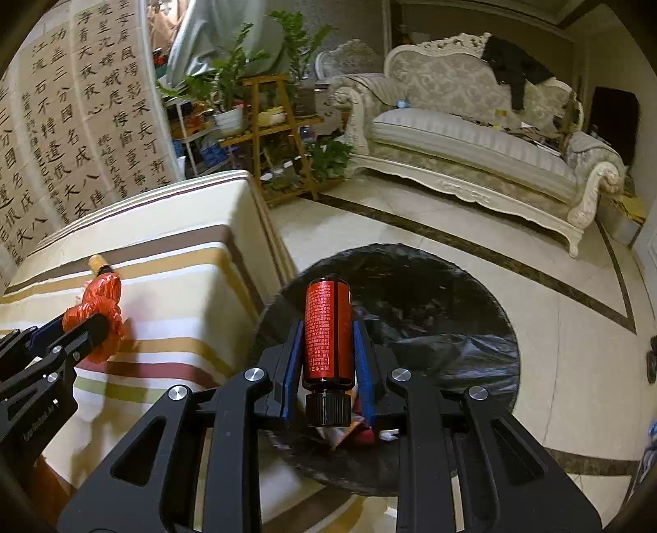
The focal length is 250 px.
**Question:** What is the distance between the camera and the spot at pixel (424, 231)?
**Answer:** Around 122.4 centimetres.

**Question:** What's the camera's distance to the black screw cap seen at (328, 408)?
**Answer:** Roughly 9.2 centimetres.

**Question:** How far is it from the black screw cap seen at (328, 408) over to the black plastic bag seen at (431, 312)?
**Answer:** Around 26.5 centimetres, point to point.

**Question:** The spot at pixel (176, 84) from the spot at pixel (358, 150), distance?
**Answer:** Approximately 116.5 centimetres.

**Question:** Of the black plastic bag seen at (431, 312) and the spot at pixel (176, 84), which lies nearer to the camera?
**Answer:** The black plastic bag seen at (431, 312), it seems.

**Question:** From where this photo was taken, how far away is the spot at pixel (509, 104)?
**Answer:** The camera is 115.4 centimetres from the spot at pixel (509, 104).

